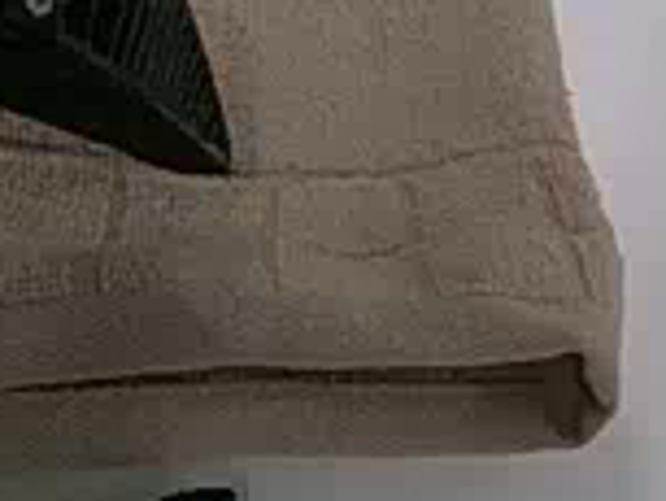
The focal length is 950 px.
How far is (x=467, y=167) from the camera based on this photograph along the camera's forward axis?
0.22 metres

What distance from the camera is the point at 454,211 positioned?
212 mm

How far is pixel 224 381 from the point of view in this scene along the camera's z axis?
0.685 feet

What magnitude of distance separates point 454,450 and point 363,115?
82 mm

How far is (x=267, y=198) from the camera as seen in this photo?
0.22m

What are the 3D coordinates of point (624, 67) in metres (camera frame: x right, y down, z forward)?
(0.093, -0.060, 0.297)

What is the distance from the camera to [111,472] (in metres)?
0.21

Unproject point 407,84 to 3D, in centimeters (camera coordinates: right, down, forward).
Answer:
(1.9, -4.0, 23.6)

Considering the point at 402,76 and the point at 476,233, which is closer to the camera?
the point at 476,233

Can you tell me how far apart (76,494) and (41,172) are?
0.07m

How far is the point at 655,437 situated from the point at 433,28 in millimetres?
120

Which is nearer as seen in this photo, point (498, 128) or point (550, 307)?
point (550, 307)

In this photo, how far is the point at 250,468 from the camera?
214 millimetres

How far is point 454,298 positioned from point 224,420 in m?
0.05

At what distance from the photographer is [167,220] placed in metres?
0.21

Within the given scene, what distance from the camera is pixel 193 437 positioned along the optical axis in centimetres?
20.6

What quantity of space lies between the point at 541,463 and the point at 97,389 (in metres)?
0.10

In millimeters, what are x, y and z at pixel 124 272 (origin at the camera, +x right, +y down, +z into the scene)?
(-41, 5, 210)

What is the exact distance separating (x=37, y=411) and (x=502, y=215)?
10.6cm

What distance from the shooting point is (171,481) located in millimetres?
212
